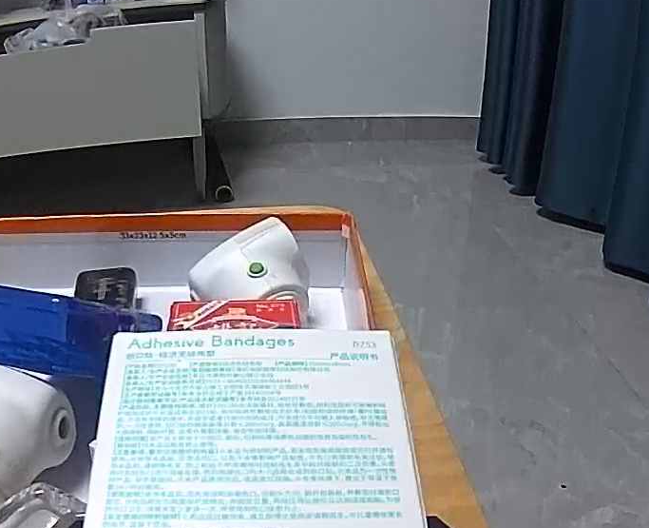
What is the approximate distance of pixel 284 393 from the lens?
0.147 metres

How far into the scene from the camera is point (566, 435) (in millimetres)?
914

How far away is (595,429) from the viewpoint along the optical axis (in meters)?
0.926

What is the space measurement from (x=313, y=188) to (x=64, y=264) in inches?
49.01

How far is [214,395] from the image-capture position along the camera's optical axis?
0.145 meters

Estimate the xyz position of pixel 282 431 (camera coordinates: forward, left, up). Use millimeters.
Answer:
(139, 8, -33)

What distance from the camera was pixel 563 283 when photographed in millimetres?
1294

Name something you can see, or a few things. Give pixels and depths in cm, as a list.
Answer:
- bandage carton [248, 516]: 12.3 cm

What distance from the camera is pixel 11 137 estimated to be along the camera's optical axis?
1.293 meters

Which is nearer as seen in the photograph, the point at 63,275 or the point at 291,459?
the point at 291,459

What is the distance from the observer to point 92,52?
1261 millimetres

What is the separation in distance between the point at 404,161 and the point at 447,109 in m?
0.241

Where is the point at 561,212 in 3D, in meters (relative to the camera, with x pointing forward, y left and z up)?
(1.542, -0.534, 0.126)

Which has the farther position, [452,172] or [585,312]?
[452,172]

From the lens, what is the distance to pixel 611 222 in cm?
134.7

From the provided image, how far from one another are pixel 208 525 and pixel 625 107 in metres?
1.461

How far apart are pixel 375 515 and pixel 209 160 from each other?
1.582 meters

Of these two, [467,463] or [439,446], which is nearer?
[439,446]
